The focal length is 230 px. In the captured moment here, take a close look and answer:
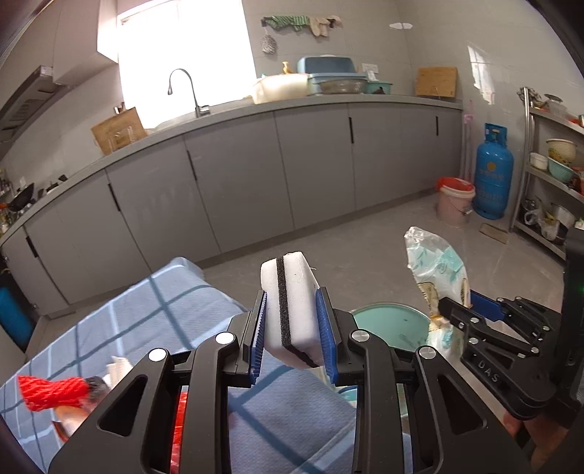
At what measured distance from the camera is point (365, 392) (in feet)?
0.16

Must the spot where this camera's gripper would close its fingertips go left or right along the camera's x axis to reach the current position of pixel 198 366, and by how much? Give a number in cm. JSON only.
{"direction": "left", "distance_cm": 2.8}

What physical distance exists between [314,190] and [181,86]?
3.554 feet

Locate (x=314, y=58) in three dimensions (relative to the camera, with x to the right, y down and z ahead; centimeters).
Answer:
(16.1, -117.8, 111.6)

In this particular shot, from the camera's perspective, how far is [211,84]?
3.885 ft

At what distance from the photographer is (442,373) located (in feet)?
0.16

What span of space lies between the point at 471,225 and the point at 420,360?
1.58m

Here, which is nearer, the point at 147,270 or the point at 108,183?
the point at 108,183

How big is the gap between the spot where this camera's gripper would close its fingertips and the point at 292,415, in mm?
135

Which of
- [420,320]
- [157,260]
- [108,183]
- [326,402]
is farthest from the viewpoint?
[157,260]

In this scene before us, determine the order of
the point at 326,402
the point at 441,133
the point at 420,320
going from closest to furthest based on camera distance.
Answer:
the point at 326,402 → the point at 420,320 → the point at 441,133

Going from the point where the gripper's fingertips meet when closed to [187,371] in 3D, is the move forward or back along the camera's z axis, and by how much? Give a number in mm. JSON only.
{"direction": "back", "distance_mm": 71}

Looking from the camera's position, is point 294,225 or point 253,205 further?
point 294,225

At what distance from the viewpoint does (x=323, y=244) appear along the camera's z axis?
123.8cm

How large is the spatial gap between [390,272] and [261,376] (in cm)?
91.3

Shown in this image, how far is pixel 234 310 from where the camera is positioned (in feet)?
0.99

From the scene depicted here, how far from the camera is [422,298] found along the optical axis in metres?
0.80

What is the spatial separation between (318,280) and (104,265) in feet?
3.86

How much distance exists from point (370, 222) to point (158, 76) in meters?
1.73

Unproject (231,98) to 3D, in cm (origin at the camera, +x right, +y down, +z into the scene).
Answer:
(-39.3, -95.6, 127.9)

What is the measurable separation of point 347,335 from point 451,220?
1.48 meters

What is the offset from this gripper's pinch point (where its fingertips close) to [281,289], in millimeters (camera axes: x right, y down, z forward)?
(-4, -9, -16)

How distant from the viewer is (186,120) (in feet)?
4.03

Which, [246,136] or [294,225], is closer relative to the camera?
[246,136]

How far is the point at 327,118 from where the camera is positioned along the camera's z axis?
101.4 cm

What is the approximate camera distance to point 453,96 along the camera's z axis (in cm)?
118.1

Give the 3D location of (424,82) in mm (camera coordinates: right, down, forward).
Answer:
(1237, -1433, 1406)
